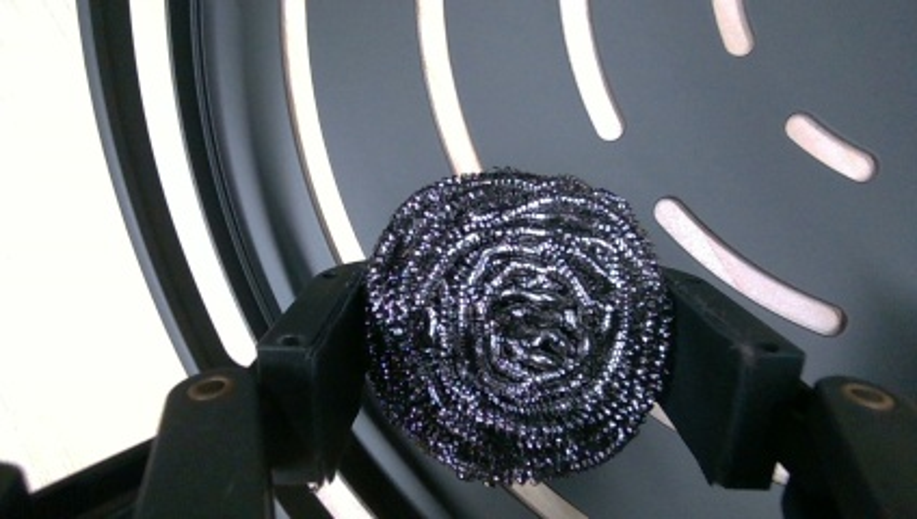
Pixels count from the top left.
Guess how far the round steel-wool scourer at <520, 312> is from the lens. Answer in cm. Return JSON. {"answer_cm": 7.9}
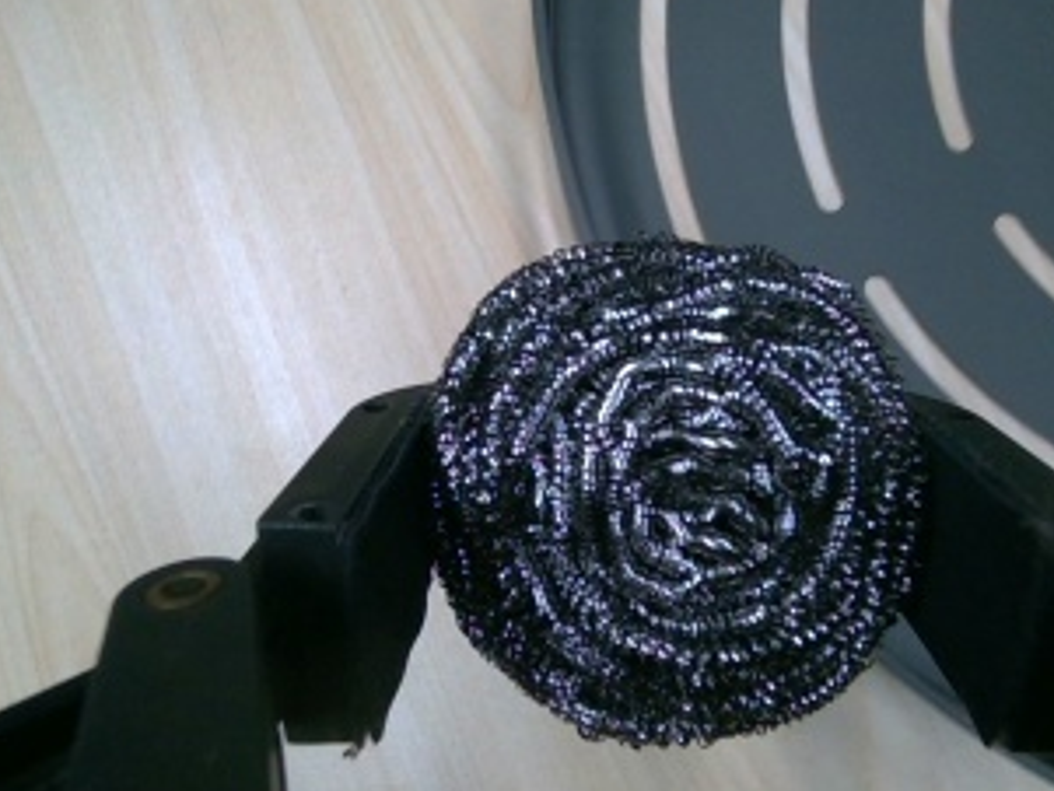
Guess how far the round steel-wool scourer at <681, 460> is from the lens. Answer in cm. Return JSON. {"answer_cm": 7.9}
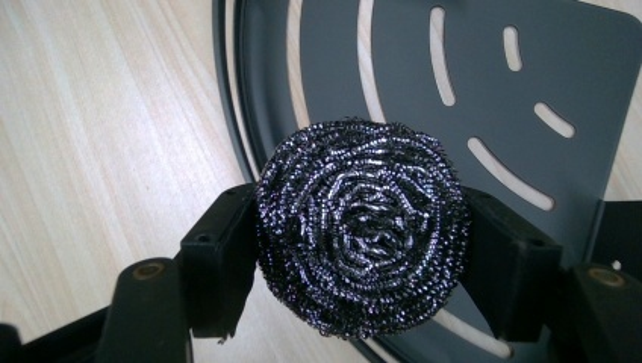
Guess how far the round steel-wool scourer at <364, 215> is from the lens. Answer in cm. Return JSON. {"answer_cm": 7.9}
